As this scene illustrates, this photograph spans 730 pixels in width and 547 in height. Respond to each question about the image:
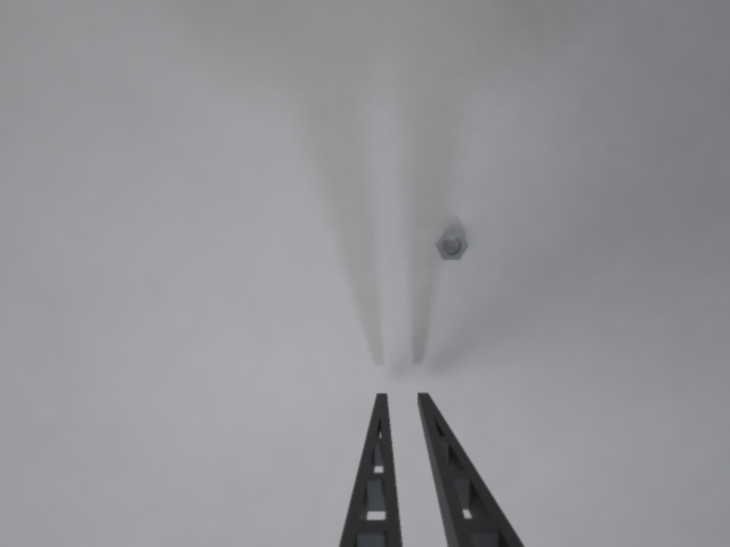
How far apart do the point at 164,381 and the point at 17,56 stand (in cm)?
12.0

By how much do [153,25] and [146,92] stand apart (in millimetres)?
21

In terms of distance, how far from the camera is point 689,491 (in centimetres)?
15.2

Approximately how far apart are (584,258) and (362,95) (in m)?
0.09

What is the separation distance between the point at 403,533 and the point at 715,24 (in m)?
0.21

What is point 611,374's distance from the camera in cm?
14.4

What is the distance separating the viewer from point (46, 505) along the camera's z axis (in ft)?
0.52

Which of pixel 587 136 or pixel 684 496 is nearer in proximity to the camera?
pixel 587 136

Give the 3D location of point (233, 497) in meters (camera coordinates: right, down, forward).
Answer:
(-0.053, 0.089, 0.156)

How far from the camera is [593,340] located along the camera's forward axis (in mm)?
142

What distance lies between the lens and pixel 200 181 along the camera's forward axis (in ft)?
0.44

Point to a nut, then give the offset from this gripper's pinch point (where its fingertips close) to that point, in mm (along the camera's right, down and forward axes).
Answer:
[460, 248], offset (19, -51, -2)

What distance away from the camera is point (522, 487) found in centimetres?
15.3

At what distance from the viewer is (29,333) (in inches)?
5.70

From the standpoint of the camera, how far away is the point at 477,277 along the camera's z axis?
13.8 centimetres

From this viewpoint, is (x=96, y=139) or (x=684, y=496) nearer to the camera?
(x=96, y=139)

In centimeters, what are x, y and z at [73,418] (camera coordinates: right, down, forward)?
(-11.3, 5.6, 15.1)

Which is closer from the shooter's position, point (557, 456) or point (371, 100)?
point (371, 100)
